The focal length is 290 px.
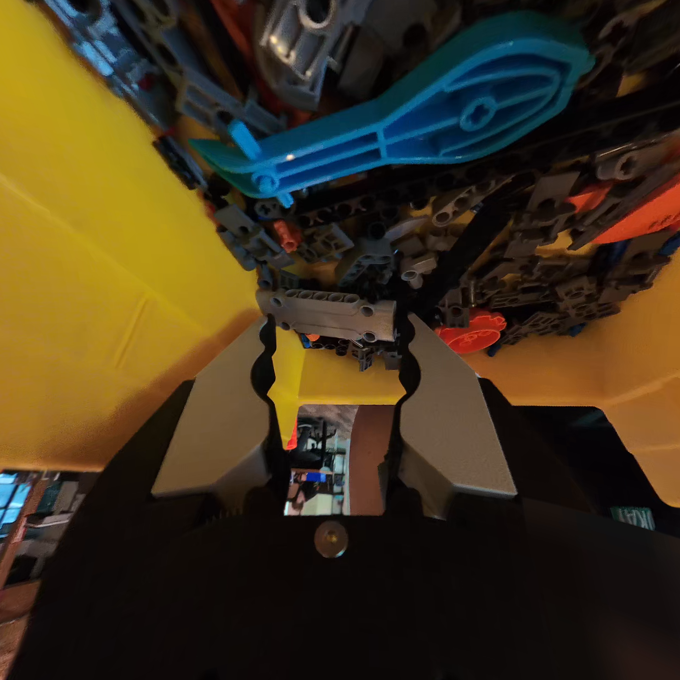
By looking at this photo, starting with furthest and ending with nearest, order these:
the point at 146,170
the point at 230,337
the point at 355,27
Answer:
the point at 230,337, the point at 146,170, the point at 355,27

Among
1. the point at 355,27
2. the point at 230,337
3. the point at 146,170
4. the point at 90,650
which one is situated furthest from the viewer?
the point at 230,337

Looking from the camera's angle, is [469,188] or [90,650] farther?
[469,188]

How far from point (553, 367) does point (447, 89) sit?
0.576 feet

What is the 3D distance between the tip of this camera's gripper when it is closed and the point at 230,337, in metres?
0.056

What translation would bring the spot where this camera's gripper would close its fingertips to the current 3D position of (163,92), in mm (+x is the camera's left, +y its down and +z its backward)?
(47, -53, 75)

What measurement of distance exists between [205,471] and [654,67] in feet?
0.474

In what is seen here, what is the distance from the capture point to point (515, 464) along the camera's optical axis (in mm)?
66

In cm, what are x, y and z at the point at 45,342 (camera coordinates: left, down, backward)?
(6.9, 0.1, -6.7)

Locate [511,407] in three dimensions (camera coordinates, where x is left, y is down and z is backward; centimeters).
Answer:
(-4.9, 1.9, -8.1)

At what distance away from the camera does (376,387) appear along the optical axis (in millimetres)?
197

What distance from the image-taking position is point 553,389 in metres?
0.173

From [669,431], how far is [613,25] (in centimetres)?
15.9

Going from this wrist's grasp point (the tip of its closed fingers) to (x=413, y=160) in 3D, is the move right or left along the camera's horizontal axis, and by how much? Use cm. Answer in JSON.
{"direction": "right", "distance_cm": 2.0}

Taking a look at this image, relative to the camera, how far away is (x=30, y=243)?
0.063 m

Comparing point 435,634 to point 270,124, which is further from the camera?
point 270,124

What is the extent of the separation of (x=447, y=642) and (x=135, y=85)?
131 mm

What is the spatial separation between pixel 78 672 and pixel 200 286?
100 millimetres

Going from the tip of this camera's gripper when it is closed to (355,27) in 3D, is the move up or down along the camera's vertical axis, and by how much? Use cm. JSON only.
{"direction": "up", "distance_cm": 5.2}

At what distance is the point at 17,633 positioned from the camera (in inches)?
148.12

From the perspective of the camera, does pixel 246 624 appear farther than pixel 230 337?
No

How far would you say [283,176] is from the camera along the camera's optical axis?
0.256 feet

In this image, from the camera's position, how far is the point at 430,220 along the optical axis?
0.114m

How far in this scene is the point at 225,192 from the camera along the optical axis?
0.106 m

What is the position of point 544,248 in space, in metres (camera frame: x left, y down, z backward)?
(-0.091, -0.041, -0.127)

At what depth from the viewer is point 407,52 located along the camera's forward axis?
6.3cm
